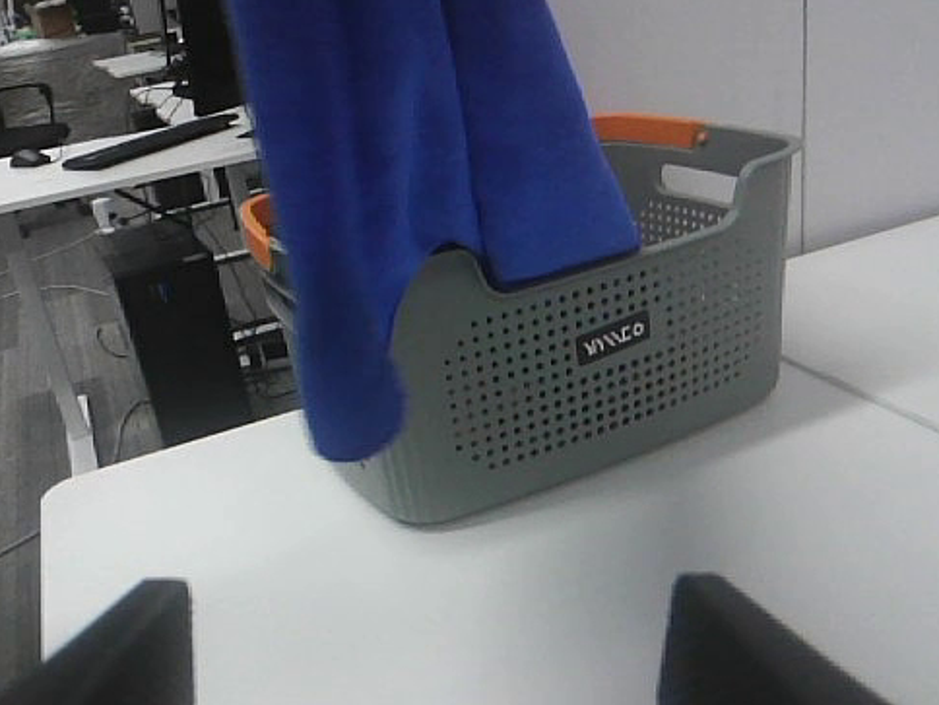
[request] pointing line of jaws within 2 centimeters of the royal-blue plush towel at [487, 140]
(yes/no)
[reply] no
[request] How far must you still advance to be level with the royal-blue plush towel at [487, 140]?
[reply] about 40.0 centimeters
